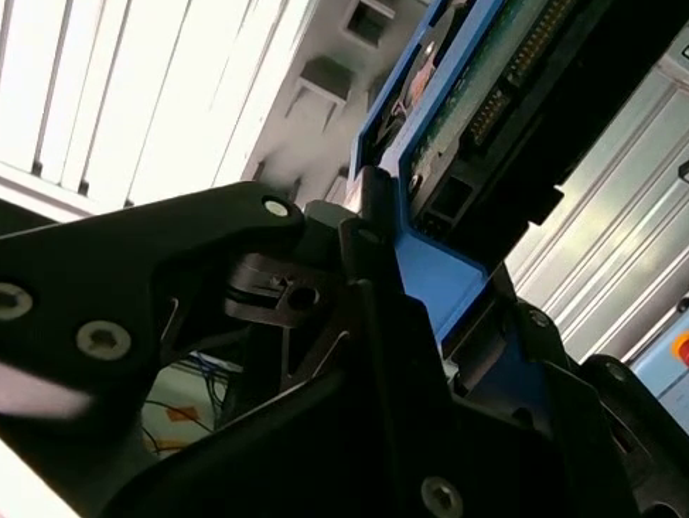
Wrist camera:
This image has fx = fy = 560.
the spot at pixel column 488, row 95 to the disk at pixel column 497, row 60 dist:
0.4 inches
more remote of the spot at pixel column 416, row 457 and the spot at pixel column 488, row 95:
the spot at pixel column 488, row 95
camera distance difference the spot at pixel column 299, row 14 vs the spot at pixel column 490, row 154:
11.8 inches
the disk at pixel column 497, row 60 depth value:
4.8 inches
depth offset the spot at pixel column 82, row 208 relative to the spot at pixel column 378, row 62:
3.5 inches
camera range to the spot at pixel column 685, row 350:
19.6 inches
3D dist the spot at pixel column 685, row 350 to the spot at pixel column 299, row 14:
17.7 inches
